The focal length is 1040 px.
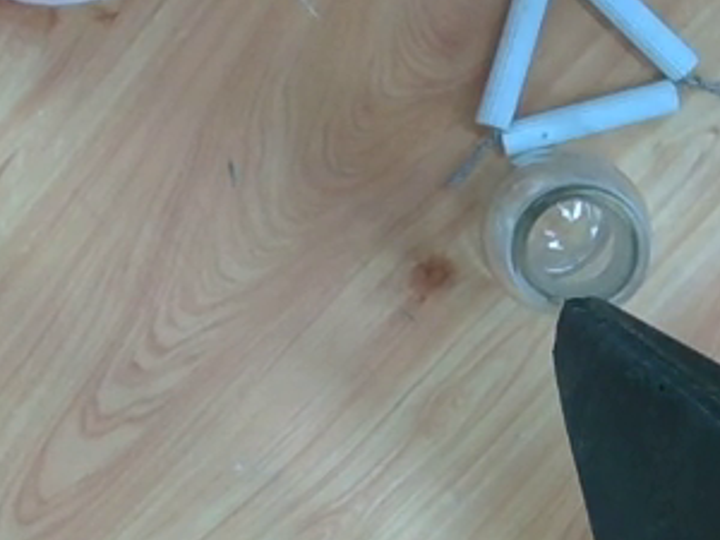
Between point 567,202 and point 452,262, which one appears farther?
point 452,262

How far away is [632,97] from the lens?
1.074 ft

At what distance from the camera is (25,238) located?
35.7 cm

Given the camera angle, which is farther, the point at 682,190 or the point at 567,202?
the point at 682,190

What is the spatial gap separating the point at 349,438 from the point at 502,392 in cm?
5.4

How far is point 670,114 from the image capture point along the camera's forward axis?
1.079 ft

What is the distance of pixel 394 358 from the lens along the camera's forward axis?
0.355 metres

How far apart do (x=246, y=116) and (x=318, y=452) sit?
4.62 inches

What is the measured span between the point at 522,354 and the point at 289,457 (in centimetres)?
8.7

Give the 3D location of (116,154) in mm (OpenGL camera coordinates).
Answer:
(-84, 40, -350)

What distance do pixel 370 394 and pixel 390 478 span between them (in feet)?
0.097

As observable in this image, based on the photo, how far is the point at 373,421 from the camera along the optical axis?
0.359 metres

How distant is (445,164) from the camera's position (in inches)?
13.52

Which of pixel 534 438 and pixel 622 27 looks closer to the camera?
pixel 622 27

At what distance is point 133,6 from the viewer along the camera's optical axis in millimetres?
341

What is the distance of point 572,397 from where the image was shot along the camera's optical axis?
0.145m

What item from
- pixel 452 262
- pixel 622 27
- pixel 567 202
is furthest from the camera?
pixel 452 262

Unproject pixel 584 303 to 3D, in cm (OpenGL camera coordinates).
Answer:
(3.0, -0.4, -14.4)

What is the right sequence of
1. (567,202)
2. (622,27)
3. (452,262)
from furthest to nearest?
(452,262) → (622,27) → (567,202)

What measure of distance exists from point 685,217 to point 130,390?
19.4 centimetres

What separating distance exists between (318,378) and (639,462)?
0.243 metres

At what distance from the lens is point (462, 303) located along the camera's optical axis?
0.350m

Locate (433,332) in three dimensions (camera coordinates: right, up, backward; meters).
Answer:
(0.023, -0.020, -0.353)
